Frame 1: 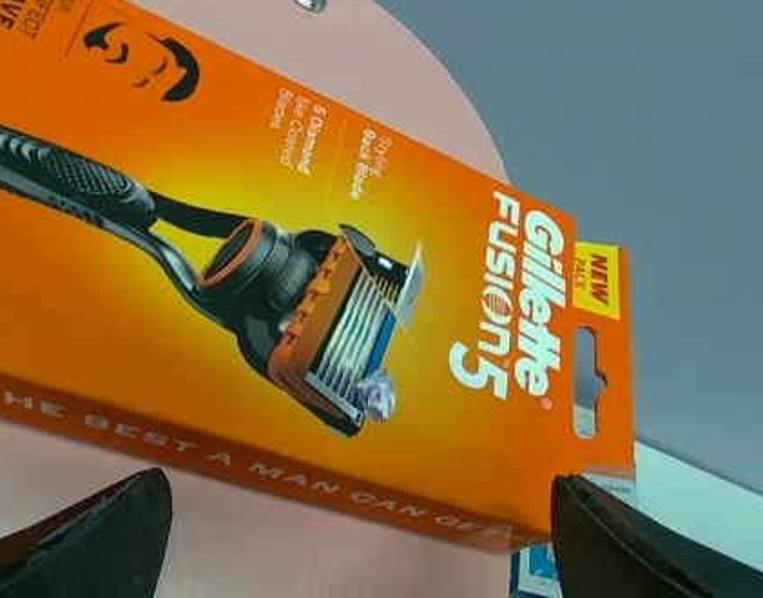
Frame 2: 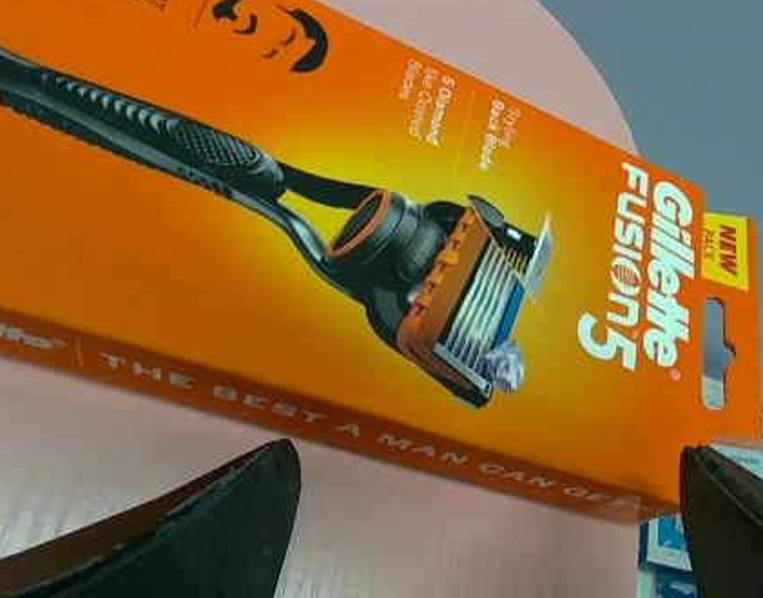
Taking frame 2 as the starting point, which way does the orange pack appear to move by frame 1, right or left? left
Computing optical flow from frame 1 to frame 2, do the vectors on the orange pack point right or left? right
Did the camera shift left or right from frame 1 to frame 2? left
